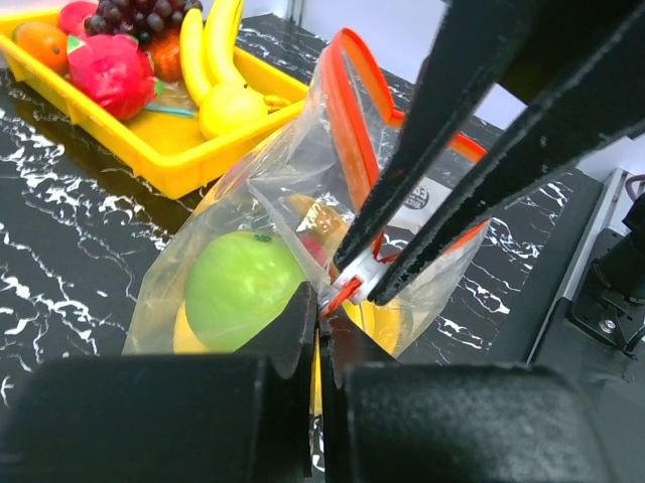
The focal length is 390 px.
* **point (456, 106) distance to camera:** 78 millimetres
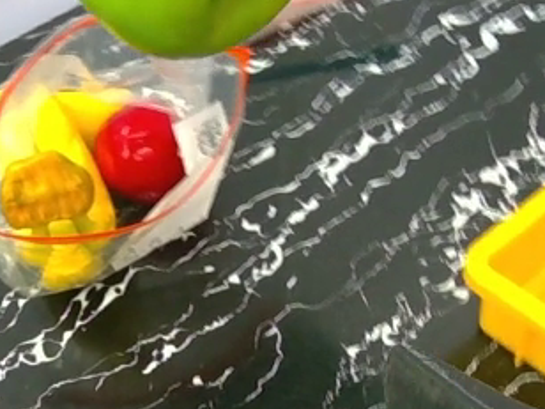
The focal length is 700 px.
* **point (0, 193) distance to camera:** 393 millimetres
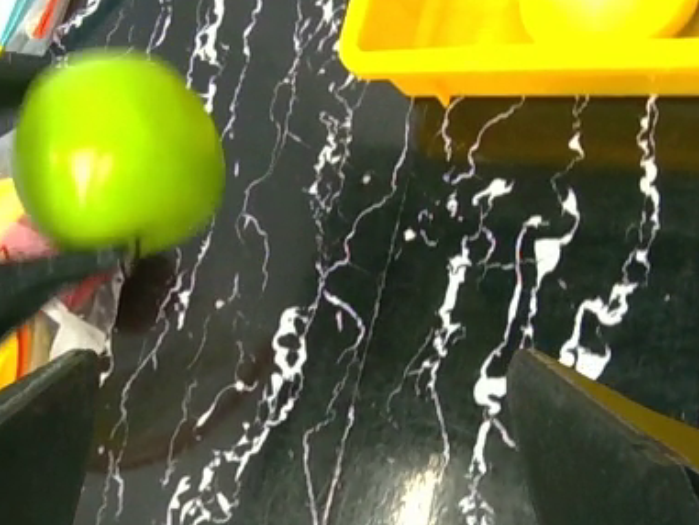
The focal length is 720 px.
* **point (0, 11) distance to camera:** 658 millimetres
